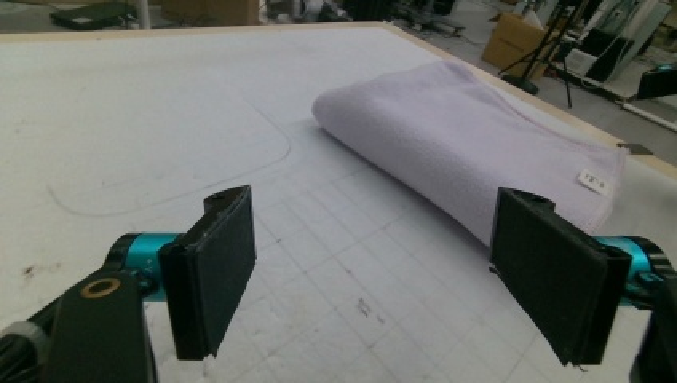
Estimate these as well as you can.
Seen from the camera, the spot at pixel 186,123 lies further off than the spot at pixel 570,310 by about 18.0 centimetres.
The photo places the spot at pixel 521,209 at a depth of 8.7 centimetres.
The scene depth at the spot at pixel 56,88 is 24.8 centimetres.
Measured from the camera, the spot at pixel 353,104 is 24.6 centimetres away.
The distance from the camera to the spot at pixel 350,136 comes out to 25.1 centimetres.
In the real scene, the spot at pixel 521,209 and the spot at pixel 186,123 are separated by 23.2 centimetres, point to point.
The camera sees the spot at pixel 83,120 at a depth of 22.8 centimetres.
